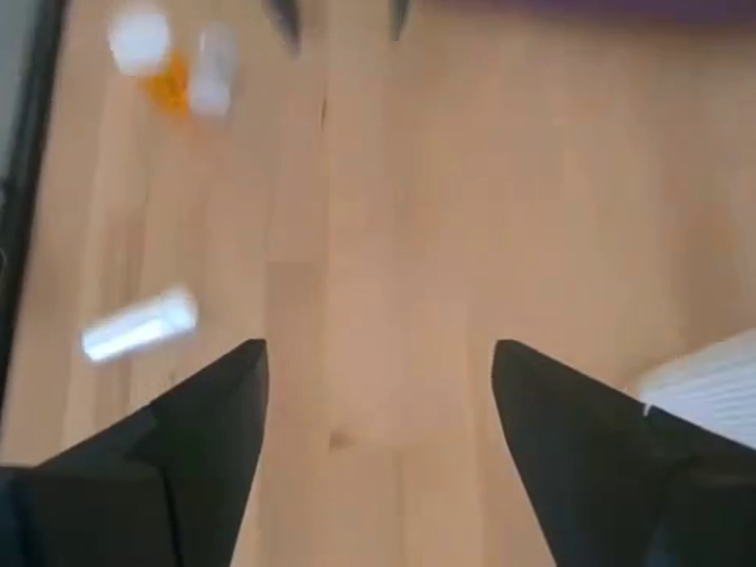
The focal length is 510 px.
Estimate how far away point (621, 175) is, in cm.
36.0
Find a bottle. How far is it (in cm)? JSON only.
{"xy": [174, 63], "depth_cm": 36.4}
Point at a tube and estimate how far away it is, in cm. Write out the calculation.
Pixel: (140, 328)
Edges: (80, 345), (196, 305)
Apparent span = √((196 − 80)² + (345 − 305)²) = 123 px
Physical span ≈ 8.1 cm
Distance = focal length × physical span ÷ apparent span = 510 × 8.1 ÷ 123 = 33.6 cm
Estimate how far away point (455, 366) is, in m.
0.336
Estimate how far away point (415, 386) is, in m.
0.335
